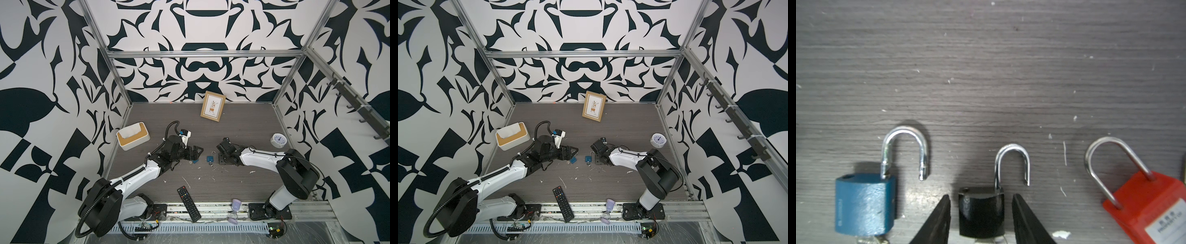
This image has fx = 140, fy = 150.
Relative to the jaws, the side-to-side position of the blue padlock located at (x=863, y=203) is 7.9 centimeters to the left.
